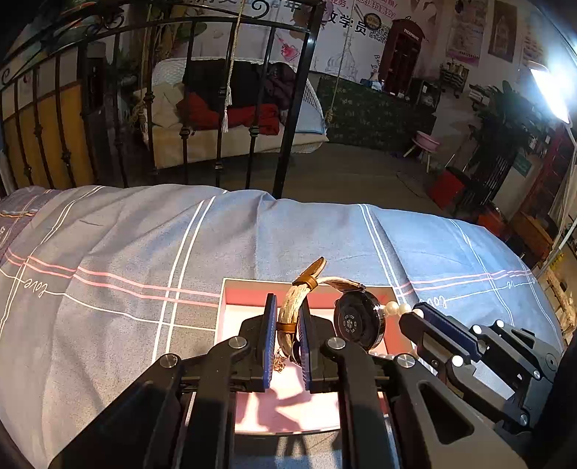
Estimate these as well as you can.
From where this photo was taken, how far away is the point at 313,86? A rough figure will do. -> 189 cm
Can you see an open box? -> yep
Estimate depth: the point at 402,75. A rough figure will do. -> 215 cm
